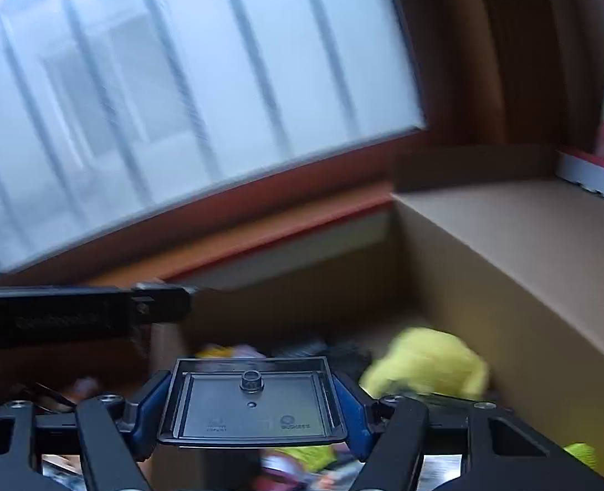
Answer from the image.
Question: Is it the surface at (439, 387) or the dark tray at (251, 407) that's farther from the camera?
Answer: The surface at (439, 387) is more distant.

Question: What's the range from the camera to the surface at (537, 16)?
Answer: Approximately 368 mm.

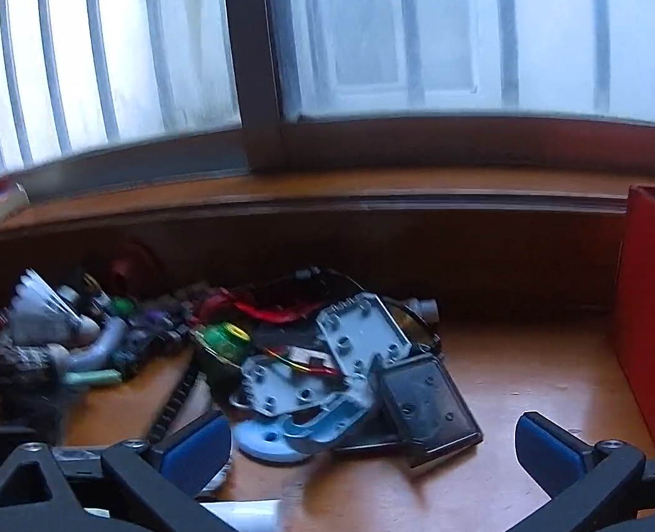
Question: Is it the black case at (425, 410) or the surface at (184, 227) that's farther from the camera?
Answer: The surface at (184, 227) is more distant.

Question: What's the range from the camera to the surface at (638, 363)?
Answer: Approximately 230 mm.

